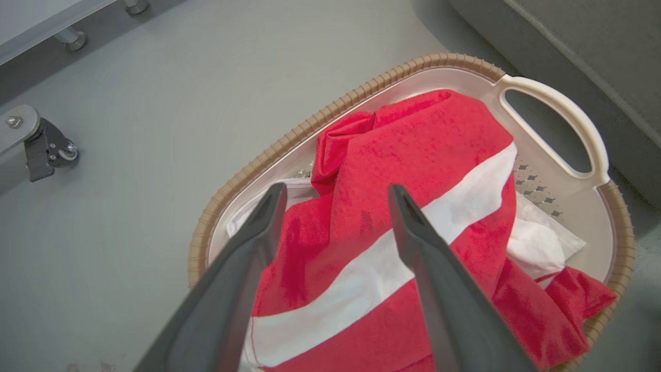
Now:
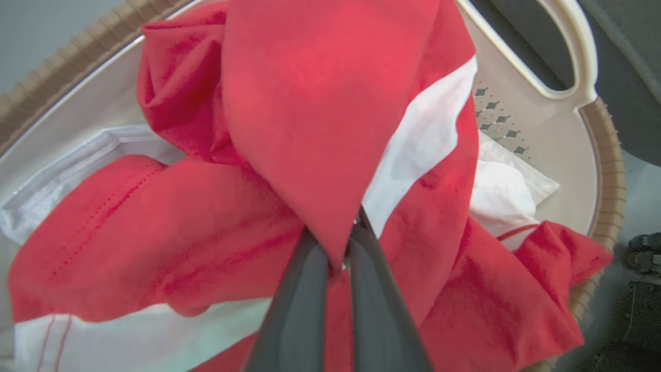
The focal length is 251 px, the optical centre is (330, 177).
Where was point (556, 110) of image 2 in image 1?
[581, 186]
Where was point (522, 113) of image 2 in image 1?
[555, 186]
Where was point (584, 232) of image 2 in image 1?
[601, 279]
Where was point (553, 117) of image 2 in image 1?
[579, 191]
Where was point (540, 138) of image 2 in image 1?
[570, 206]
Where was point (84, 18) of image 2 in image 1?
[230, 92]
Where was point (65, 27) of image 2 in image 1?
[217, 98]
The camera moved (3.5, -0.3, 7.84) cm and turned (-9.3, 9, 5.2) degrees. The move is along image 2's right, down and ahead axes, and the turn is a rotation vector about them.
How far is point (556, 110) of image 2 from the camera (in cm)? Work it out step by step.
Same point in image 1: (581, 186)
Lens distortion: too large to triangulate
Depth by eye ≈ 14.7 cm
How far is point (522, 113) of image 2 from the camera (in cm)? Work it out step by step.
Same point in image 1: (555, 186)
Lens distortion: too large to triangulate
Depth by eye ≈ 16.3 cm
